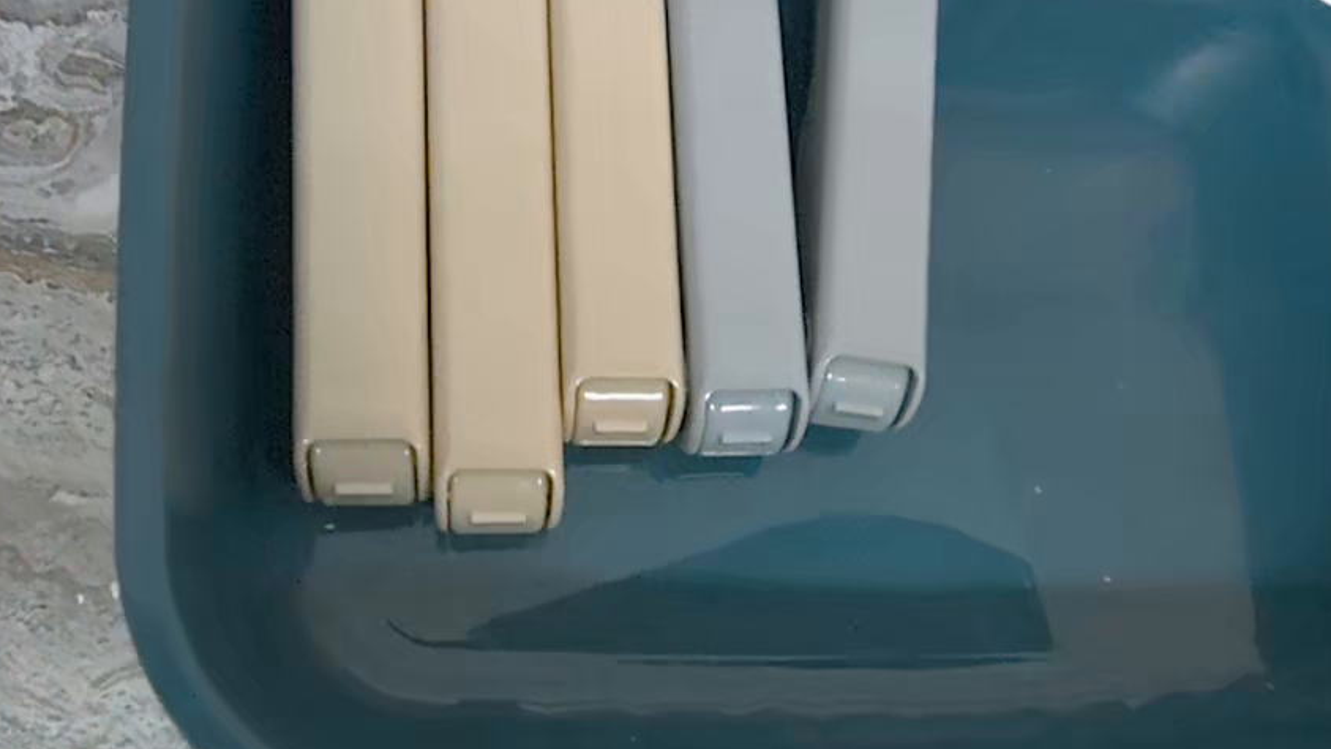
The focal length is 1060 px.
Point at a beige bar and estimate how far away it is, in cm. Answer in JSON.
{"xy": [491, 248], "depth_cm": 22.2}
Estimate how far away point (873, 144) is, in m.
0.241
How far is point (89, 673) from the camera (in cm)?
22.8
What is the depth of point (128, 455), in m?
0.164
